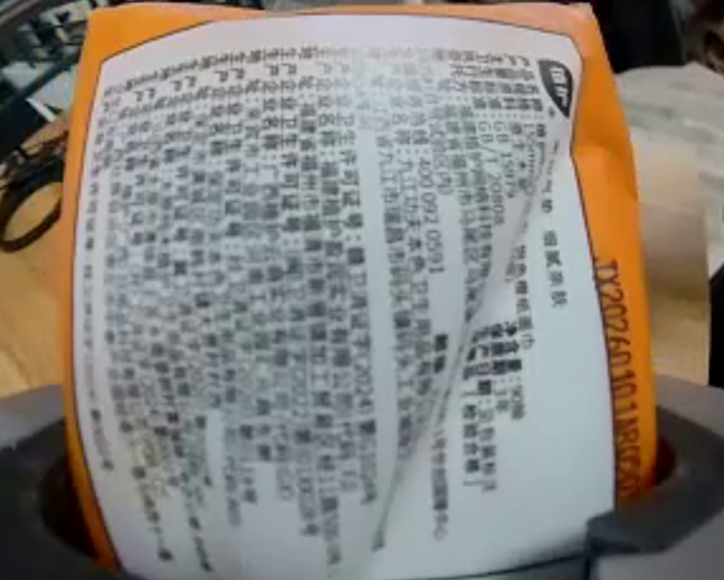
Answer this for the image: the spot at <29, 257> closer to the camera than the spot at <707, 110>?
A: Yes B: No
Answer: A
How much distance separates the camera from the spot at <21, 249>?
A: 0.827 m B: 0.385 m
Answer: B
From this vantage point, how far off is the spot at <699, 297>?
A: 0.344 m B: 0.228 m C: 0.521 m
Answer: B
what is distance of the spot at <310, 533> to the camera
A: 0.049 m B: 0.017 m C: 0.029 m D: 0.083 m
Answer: D
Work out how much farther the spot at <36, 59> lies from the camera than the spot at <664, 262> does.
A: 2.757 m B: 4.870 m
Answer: A
